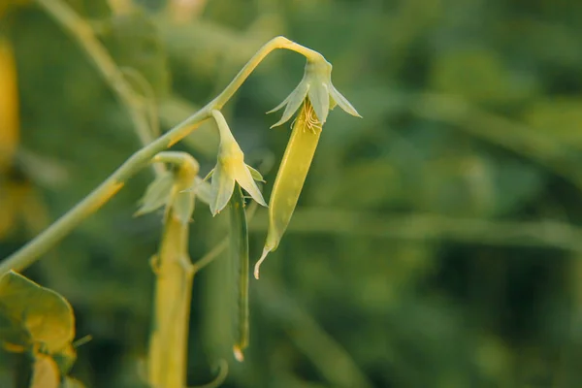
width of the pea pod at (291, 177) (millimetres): 6
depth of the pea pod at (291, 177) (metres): 0.253
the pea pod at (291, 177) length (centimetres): 3.8
